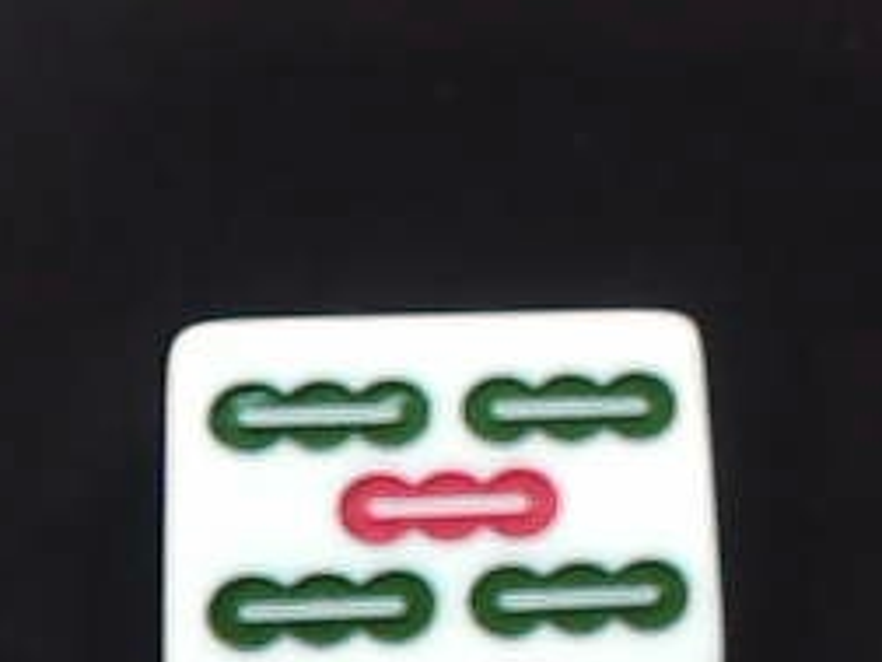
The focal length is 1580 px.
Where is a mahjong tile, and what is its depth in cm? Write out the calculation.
Position in the image: (439, 516)
Edges: (165, 525), (711, 510)
Size in the image = √((711 − 165)² + (525 − 510)²) = 546 px
True size ≈ 4.4 cm
Distance = focal length × true size / size in the image = 1580 × 4.4 / 546 = 12.7 cm
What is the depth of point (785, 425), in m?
0.15
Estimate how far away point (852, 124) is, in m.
0.16
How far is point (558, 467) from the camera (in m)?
0.13
